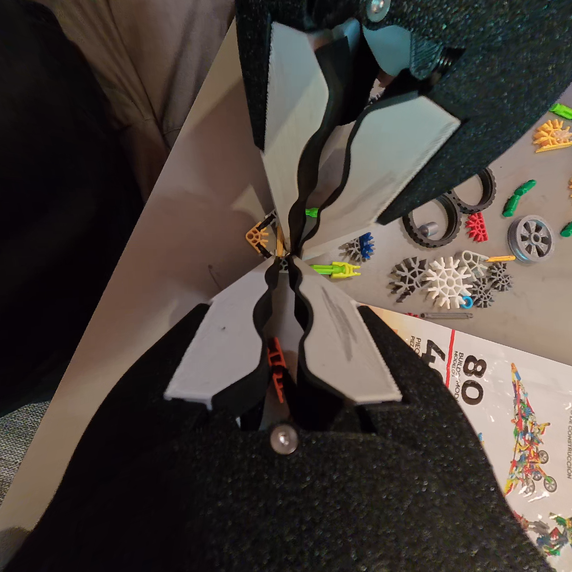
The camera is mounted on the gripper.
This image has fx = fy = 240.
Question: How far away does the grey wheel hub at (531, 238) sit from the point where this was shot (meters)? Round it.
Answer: ~0.19 m.

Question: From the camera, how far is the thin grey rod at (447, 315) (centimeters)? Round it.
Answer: ~17 cm.

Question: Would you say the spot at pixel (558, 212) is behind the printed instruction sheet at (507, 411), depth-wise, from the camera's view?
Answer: Yes.

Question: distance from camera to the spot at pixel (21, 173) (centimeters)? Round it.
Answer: ~13 cm.

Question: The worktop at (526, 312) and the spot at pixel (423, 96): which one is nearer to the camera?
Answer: The spot at pixel (423, 96).

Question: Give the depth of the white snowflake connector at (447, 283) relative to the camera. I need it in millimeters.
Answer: ~177 mm.

